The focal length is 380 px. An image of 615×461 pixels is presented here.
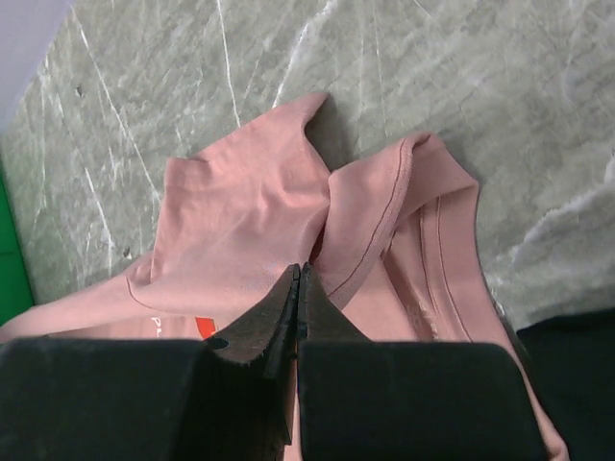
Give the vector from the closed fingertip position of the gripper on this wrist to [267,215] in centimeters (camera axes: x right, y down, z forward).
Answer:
(-2.7, -2.7, 10.5)

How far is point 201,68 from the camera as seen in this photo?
306mm

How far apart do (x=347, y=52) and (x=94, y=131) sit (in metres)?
0.33

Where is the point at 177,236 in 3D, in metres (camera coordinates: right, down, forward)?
(-0.114, 0.007, 0.310)

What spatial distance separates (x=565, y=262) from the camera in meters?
0.18

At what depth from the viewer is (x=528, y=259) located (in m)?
0.18

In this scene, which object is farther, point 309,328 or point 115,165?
point 115,165

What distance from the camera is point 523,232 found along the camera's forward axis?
185 mm

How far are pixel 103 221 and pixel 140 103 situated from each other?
153mm

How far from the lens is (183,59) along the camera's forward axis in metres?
0.32

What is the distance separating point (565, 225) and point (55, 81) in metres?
0.56

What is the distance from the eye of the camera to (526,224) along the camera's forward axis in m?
0.18

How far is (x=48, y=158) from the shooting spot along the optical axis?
0.50 m

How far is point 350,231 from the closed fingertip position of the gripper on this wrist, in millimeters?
55

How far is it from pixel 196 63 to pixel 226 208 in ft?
0.41

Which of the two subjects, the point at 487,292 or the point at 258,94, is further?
the point at 258,94

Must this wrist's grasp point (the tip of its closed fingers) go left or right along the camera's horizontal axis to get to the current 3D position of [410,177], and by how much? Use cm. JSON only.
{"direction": "right", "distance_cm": 5.4}

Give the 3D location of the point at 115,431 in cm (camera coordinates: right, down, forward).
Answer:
(-1.6, 1.6, 2.9)

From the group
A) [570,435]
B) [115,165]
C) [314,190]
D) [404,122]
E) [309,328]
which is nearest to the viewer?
[309,328]

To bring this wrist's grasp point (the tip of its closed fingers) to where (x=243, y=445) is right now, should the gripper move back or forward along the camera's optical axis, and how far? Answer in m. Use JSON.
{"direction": "back", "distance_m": 0.095}

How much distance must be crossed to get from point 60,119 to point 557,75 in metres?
0.53

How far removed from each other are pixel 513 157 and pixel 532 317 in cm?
8.0

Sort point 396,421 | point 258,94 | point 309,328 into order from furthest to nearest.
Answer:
point 258,94, point 309,328, point 396,421

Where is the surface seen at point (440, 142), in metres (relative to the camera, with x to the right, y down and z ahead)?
(0.067, -0.046, 0.201)

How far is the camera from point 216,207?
0.29 m

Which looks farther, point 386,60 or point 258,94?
point 258,94

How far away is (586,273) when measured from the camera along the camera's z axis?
0.17m
